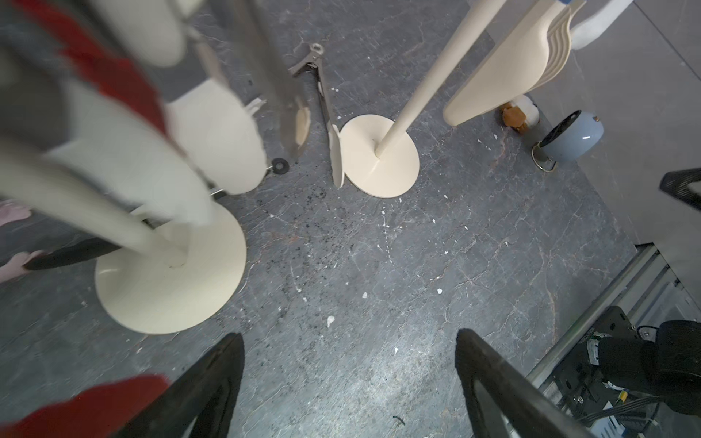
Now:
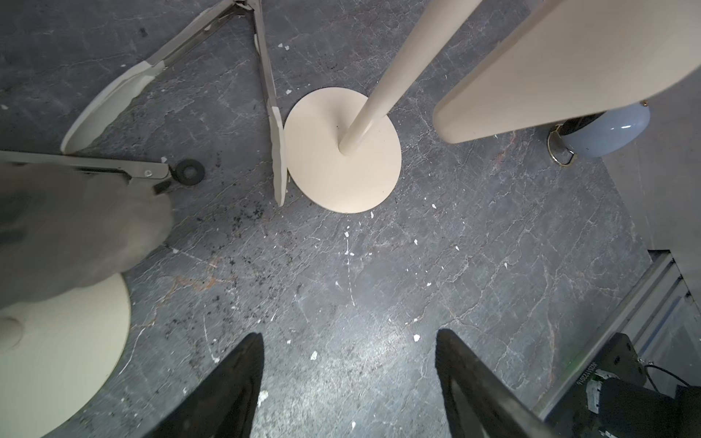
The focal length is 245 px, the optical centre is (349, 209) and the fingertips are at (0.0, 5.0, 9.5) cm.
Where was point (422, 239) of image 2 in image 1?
[438, 219]
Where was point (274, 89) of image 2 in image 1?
[332, 114]
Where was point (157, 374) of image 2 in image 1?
[262, 295]
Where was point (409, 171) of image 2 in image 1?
[425, 171]
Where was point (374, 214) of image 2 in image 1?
[402, 200]
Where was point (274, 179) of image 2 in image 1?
[333, 172]
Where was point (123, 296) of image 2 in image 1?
[242, 242]
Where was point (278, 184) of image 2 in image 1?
[337, 176]
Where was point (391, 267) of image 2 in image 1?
[416, 238]
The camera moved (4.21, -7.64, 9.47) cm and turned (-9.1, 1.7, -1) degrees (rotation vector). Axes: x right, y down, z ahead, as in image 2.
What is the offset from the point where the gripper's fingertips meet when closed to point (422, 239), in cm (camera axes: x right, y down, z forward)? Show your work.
In image 1: (438, 219)
Lens distortion: small
With the camera's turn undone = (438, 219) rotated by (9.1, -1.7, 1) degrees = (430, 182)
Disparity in y = 182 - 239 = -57 px
Pixels from centre = 182 - 209 = -27 px
Depth = (focal length * move down - pixels from centre * move ahead) / disparity = (245 * (-7.64) - (-27) * 9.47) / (-57) = (-1871.8 - (-255.69)) / (-57) = -1616.11 / (-57) = 28.4 cm
Right of the camera: about 8.5 cm
Down from the camera: about 3.2 cm
From the fingertips = (right, down, depth) - fingertips = (8.5, 3.2, 28.4) - (0.0, 5.0, 9.5) = (8.5, -1.8, 18.9) cm
Between the fingers? no
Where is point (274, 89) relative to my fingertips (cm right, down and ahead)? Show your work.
In image 1: (332, 114)
Lens distortion: small
With the camera's turn undone = (332, 114) rotated by (9.1, -1.7, 1) degrees = (325, 65)
Disparity in x = 325 - 274 = 51 px
Pixels from centre = 325 - 349 = -24 px
Depth = (focal length * move right - pixels from centre * move ahead) / disparity = (245 * 4.21 - (-24) * 9.47) / 51 = (1031.45 - (-227.28)) / 51 = 1258.73 / 51 = 24.7 cm
Right of the camera: about -7.6 cm
Down from the camera: about -11.3 cm
From the fingertips = (right, down, depth) - fingertips = (-7.6, -11.3, 24.7) - (0.0, 5.0, 9.5) = (-7.6, -16.3, 15.2) cm
Between the fingers? no
